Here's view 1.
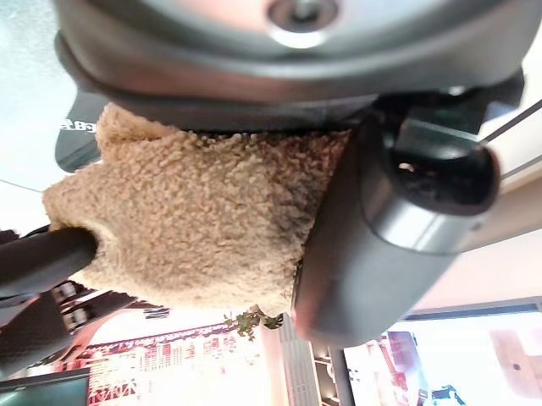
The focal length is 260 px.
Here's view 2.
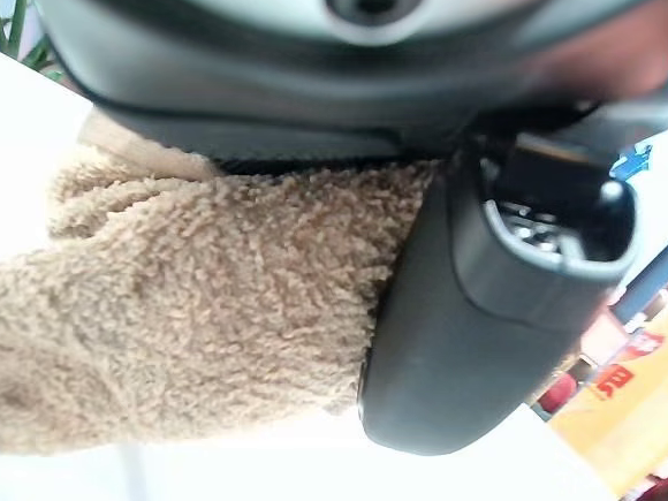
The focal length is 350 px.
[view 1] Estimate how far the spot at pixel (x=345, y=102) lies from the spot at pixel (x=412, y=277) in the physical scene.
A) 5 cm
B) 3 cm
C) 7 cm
A)
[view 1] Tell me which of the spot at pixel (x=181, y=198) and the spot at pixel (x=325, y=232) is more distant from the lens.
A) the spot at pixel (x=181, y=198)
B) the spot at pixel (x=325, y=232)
A)
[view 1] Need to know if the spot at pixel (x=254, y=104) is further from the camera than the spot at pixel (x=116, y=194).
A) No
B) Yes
A)
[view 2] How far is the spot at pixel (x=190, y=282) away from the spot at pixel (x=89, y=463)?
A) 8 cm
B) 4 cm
A)
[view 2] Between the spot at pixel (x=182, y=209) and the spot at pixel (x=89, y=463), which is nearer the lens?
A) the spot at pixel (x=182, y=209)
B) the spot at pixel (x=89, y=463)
A)
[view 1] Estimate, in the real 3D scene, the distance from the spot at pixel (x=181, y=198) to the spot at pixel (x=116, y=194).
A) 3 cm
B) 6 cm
A)
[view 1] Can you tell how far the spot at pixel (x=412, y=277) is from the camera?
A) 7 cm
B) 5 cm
A)
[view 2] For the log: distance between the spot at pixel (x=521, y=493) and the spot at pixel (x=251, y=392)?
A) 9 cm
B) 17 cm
B)
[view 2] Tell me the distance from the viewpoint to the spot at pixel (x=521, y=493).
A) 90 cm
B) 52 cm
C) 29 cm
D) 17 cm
D)
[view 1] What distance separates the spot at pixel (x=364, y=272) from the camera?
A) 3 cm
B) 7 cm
B)
